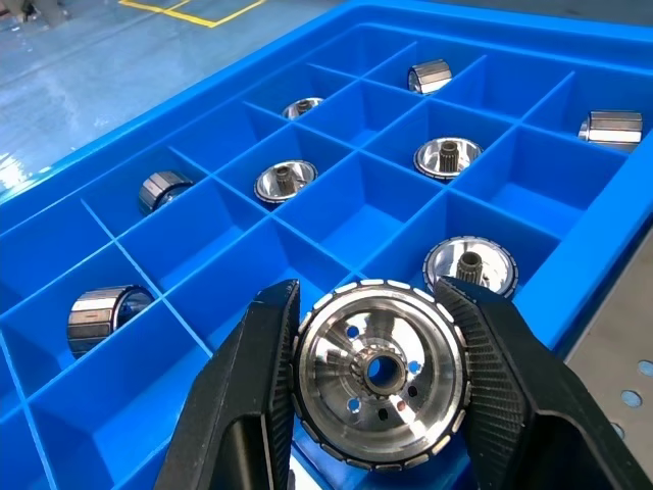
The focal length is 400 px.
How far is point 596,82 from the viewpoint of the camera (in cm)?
18.1

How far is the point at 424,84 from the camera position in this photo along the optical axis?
0.23 meters

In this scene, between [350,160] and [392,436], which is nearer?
[392,436]

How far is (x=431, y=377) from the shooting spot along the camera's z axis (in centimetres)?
7.9

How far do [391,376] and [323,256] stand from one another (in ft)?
0.27

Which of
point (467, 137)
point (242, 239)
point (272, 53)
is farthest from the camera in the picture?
point (272, 53)

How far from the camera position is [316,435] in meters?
0.08

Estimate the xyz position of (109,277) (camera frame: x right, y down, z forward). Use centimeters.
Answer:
(-9.4, 1.4, 17.9)

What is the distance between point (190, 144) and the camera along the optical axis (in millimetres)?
226

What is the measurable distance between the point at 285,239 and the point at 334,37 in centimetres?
15.9

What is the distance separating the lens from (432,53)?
0.24 metres

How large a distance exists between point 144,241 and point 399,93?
0.15 meters

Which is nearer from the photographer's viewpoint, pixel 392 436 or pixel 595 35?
pixel 392 436

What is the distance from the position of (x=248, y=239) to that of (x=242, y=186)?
5.1 centimetres

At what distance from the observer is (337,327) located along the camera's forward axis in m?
0.09

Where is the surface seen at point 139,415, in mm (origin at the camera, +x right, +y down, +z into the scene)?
(-72, 67, 158)

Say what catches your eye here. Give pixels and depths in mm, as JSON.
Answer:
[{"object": "roller", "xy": [470, 268], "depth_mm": 147}]

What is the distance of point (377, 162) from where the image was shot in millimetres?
186
